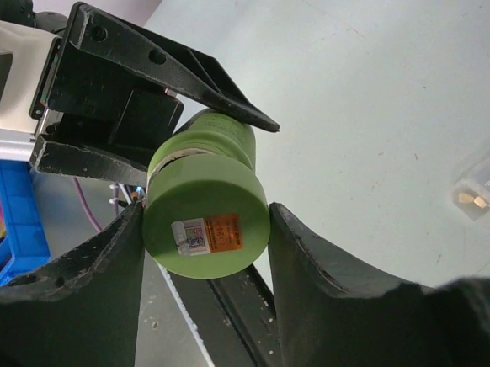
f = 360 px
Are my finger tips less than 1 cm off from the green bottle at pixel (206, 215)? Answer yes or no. no
